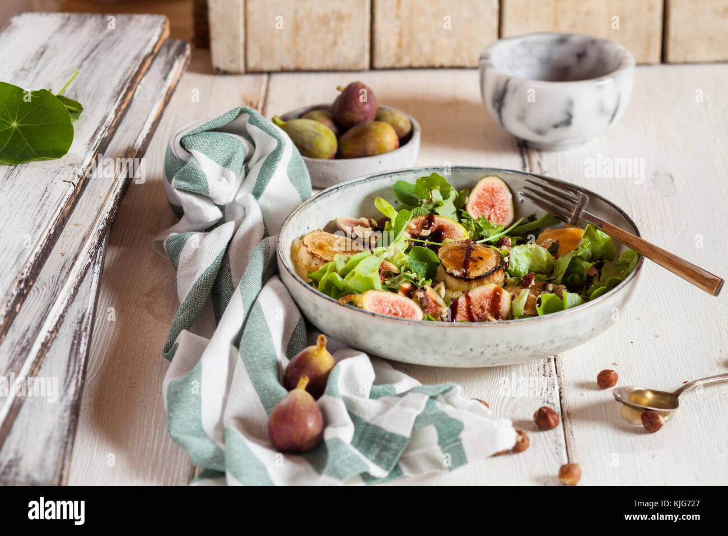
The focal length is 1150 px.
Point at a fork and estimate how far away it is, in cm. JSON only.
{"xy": [577, 211], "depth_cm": 77.6}
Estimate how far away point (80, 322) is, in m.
0.735
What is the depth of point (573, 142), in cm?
99.2
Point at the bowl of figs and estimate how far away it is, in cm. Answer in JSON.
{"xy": [351, 135], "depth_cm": 91.9}
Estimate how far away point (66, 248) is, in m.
0.766
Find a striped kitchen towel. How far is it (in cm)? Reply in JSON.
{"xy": [271, 331], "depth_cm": 70.5}
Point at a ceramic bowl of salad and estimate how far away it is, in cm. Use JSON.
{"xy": [452, 269], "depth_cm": 73.1}
